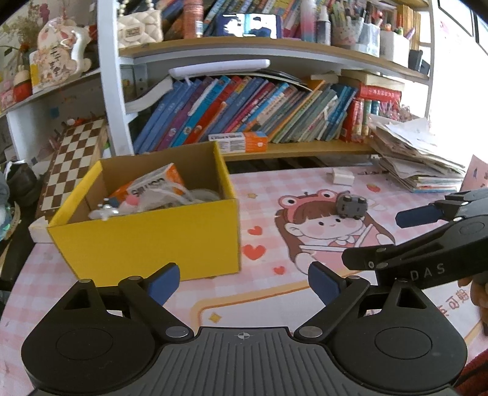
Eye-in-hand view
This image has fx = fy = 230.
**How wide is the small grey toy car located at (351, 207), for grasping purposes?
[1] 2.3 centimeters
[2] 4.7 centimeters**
[2]

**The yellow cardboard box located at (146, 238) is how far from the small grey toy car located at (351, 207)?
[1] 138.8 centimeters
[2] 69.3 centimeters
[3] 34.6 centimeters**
[3]

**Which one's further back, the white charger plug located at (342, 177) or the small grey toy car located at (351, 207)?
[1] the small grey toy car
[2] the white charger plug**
[2]

